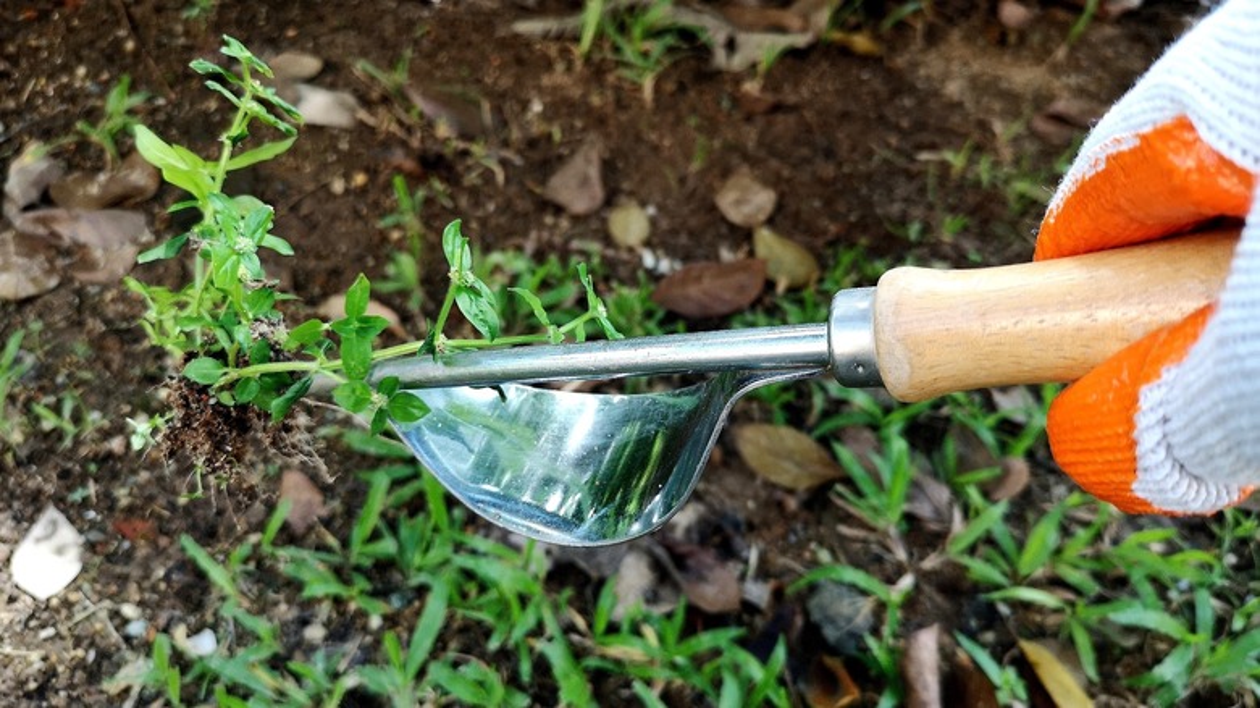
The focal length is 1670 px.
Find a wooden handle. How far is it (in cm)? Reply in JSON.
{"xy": [1036, 314], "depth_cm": 43.5}
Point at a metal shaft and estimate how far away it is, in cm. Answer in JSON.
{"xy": [663, 356], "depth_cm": 47.7}
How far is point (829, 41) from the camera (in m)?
0.769
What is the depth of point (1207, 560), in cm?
62.0
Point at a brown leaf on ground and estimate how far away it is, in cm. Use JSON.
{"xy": [91, 238], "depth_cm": 63.3}
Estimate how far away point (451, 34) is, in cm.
73.2
